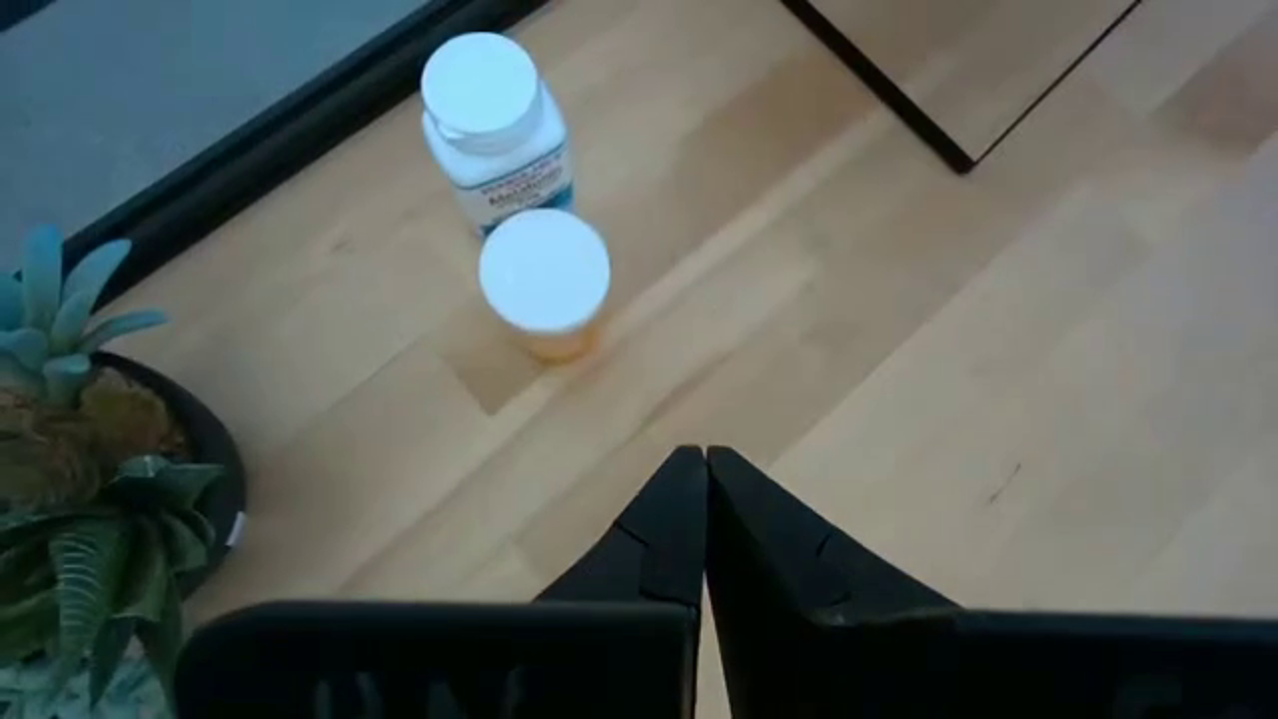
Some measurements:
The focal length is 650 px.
Operator: Does the orange bottle at (544, 280) measure less than 60 millimeters from side to side?
A. Yes B. No
Robot: A
Operator: Tell me how far it is between the potted plant at (82, 460) and the white bottle at (490, 120).
A. 98 millimeters B. 248 millimeters C. 156 millimeters
Robot: C
Operator: how far away is the potted plant from the camera in this shot
A. 180 millimeters B. 87 millimeters C. 20 millimeters D. 42 millimeters
Robot: A
Operator: Could you estimate how far the white bottle at (490, 120) is from the camera?
A. 381 millimeters B. 215 millimeters
Robot: B
